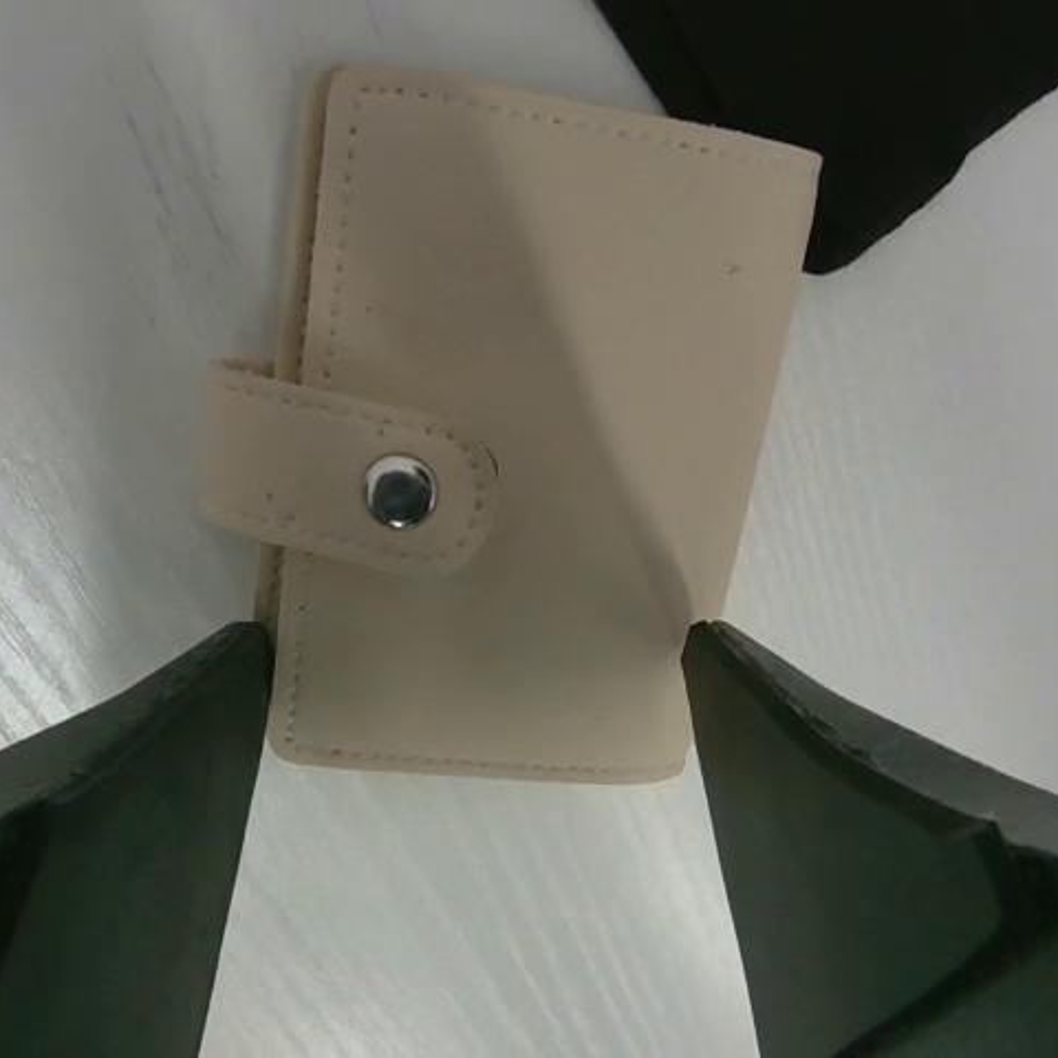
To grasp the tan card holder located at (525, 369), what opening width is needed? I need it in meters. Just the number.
0.08
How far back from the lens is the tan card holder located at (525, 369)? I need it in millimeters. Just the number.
136
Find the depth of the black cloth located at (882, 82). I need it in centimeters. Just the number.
15
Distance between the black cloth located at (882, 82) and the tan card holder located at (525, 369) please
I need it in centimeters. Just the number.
7
